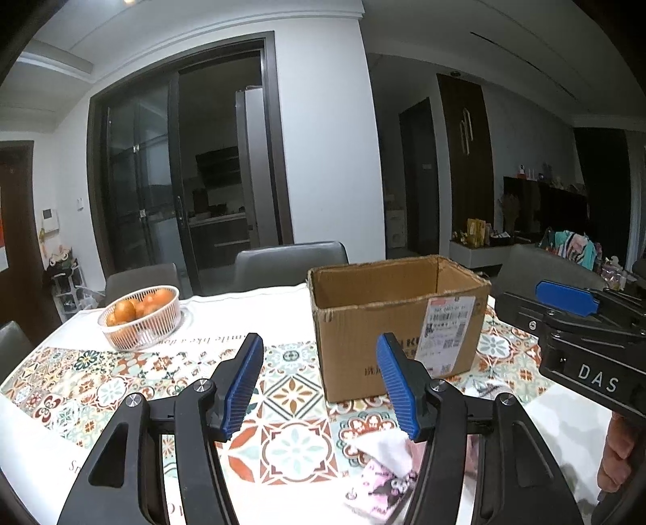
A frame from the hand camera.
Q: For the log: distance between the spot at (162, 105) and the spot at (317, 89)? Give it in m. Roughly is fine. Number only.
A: 1.11
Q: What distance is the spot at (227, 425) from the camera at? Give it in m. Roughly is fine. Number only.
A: 0.07
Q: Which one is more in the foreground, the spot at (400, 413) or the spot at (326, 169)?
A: spot at (400, 413)
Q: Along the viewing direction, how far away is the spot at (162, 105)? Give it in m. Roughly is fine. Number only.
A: 1.19
